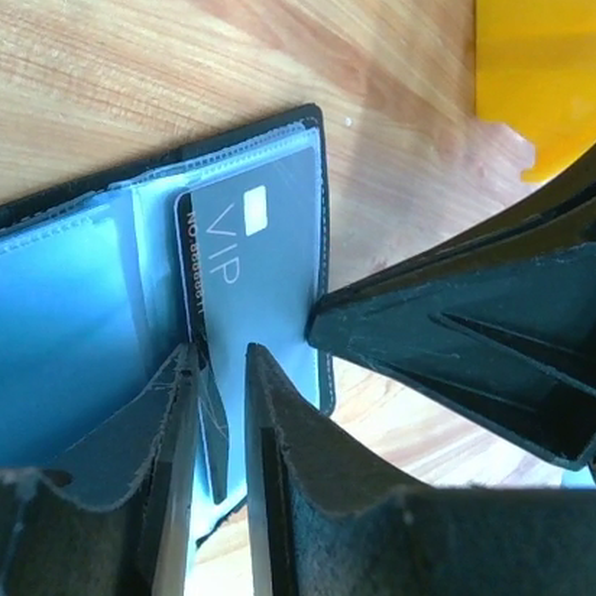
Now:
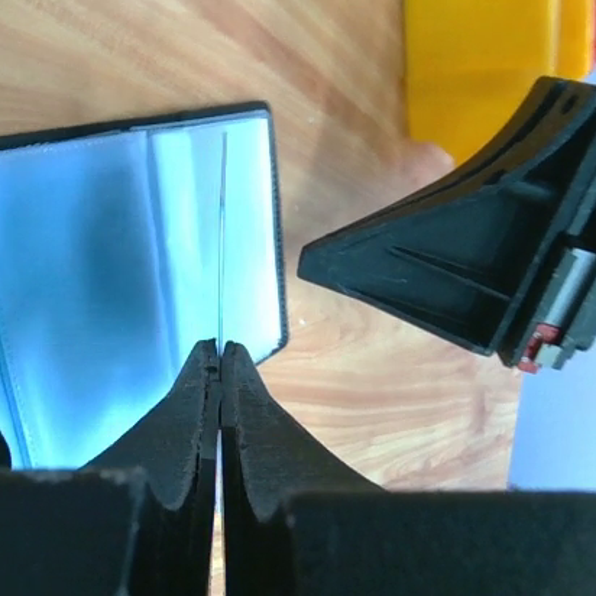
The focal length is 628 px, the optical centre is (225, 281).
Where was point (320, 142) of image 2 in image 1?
[359, 149]
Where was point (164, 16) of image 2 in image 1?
[109, 3]
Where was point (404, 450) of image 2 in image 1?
hidden
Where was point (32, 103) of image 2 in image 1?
out of view
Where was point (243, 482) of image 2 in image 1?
on the gripper
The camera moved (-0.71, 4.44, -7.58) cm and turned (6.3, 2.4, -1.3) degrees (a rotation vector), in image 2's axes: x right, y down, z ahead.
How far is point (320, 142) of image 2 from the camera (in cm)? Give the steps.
Match in image 1: (359, 149)
Lens distortion: small
Corrected for the turn = (359, 149) rotated by (-6.3, -2.4, 1.3) degrees = (332, 223)
Shift in y = 223 - 142 = 81 px
Pixels from centre = 223 - 281 = -58 px
Depth = (focal length * move down - pixels from centre * move ahead) / shift = (628 * 4.44 - (-58) * (-7.58)) / 81 = (2788.32 - 439.64) / 81 = 2348.68 / 81 = 29.0 cm
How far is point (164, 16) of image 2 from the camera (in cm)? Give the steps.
Match in image 1: (109, 3)
Lens distortion: small
Corrected for the turn = (109, 3) rotated by (-6.3, -2.4, 1.3) degrees = (92, 77)
Shift in x = 92 - 164 = -72 px
Pixels from centre = 92 - 225 = -133 px
Depth = (focal length * move right - pixels from centre * move ahead) / shift = (628 * (-0.71) - (-133) * (-7.58)) / (-72) = (-445.88 - 1008.14) / (-72) = -1454.02 / (-72) = 20.2 cm
